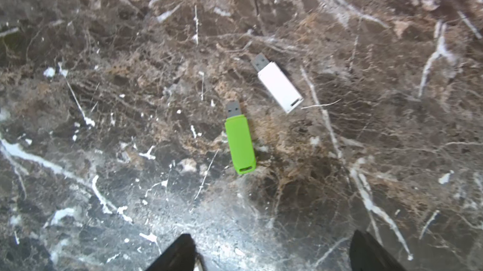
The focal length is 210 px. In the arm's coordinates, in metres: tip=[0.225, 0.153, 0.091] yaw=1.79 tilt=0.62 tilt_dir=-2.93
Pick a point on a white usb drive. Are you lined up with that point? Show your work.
White usb drive: at (271, 76)
Spot straight below the gripper: (273, 205)
Gap right in the picture ≈ -0.002 m
Gap up in the picture ≈ 0.100 m
Picture right, in the arm's axes = (cos(yaw), sin(yaw)) = (cos(1.79), sin(1.79)) = (-0.217, 0.976)
Picture up, in the arm's axes = (-sin(yaw), cos(yaw)) = (-0.976, -0.217)
Move = gap right × picture right + gap up × picture up = -0.002 × (-0.217, 0.976) + 0.100 × (-0.976, -0.217) = (-0.097, -0.024) m
New position = tip + move = (0.225, 0.153) + (-0.097, -0.024) = (0.128, 0.129) m
Length of the move = √((-0.097)² + (-0.024)²) = 0.100 m
Lined up (within 0.02 m)? 0.100 ≥ 0.02, so no
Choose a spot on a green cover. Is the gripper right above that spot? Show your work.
Green cover: at (236, 124)
Spot straight below the gripper: (273, 205)
Gap right in the picture ≈ -0.031 m
Gap up in the picture ≈ 0.061 m
Picture right, in the arm's axes = (cos(yaw), sin(yaw)) = (cos(1.79), sin(1.79)) = (-0.217, 0.976)
Picture up, in the arm's axes = (-sin(yaw), cos(yaw)) = (-0.976, -0.217)
Move = gap right × picture right + gap up × picture up = -0.031 × (-0.217, 0.976) + 0.061 × (-0.976, -0.217) = (-0.053, -0.043) m
New position = tip + move = (0.225, 0.153) + (-0.053, -0.043) = (0.172, 0.110) m
Length of the move = √((-0.053)² + (-0.043)²) = 0.068 m
Lined up (within 0.02 m)? 0.068 ≥ 0.02, so no
